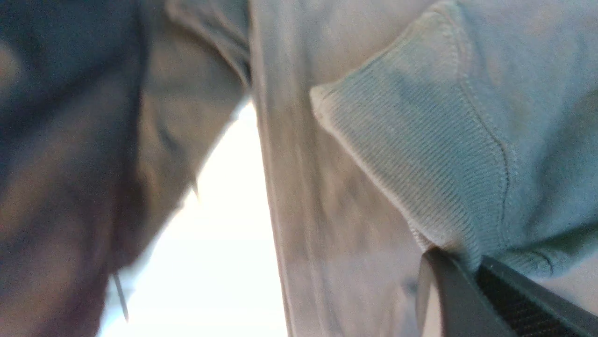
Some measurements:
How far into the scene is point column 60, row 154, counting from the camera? Approximately 171 mm.
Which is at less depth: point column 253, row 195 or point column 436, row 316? It's point column 436, row 316.
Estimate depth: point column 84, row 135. Somewhere near 173 mm.
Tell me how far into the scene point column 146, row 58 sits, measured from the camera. Maybe 180 mm.
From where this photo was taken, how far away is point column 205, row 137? That's 192 mm.
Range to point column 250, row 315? About 212 mm from the camera.
